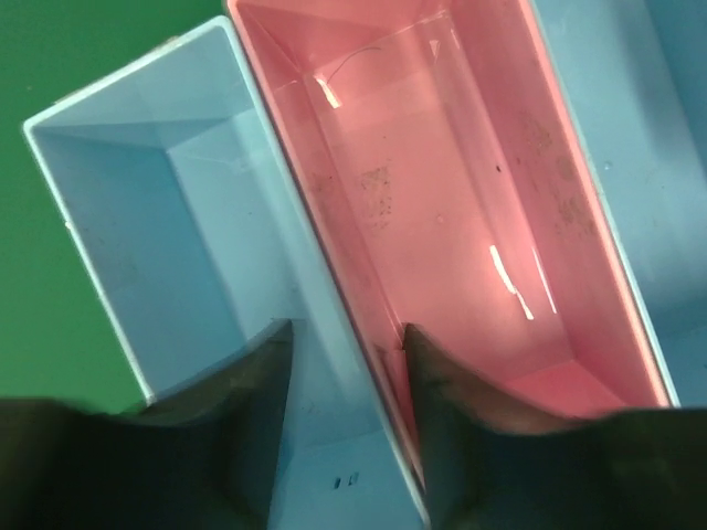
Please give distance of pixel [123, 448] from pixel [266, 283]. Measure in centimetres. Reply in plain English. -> 16.9 cm
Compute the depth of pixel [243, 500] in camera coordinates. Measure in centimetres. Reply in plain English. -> Somewhere near 8.2 cm.
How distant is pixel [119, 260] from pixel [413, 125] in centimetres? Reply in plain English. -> Roughly 13.3 cm in a straight line.
